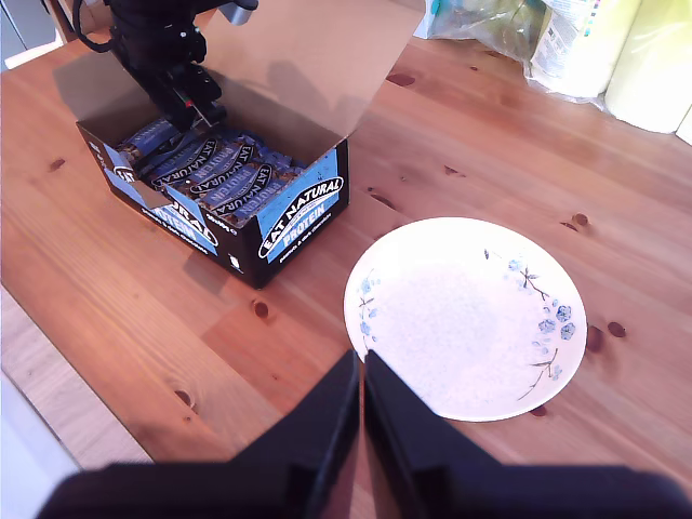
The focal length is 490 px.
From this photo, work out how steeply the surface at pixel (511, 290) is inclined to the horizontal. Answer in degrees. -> 10°
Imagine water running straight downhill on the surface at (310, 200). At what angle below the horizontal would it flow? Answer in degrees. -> 88°
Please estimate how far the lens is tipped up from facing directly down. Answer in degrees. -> 38°
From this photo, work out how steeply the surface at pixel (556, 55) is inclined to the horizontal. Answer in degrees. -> 82°
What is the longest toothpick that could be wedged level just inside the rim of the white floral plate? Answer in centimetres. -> 17.6 cm
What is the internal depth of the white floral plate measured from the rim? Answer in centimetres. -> 2.9 cm
